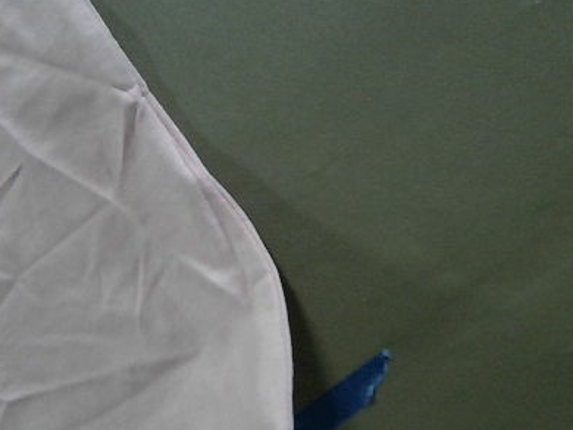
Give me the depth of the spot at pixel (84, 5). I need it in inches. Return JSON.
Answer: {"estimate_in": 8.1}
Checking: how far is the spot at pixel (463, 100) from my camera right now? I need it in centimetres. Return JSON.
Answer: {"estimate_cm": 19.2}
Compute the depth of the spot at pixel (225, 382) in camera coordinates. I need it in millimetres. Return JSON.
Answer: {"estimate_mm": 206}
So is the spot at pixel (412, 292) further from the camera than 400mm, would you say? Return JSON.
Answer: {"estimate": false}
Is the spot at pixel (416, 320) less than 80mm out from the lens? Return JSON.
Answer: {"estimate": false}
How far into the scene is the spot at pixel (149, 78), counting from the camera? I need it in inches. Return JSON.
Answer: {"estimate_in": 8.0}
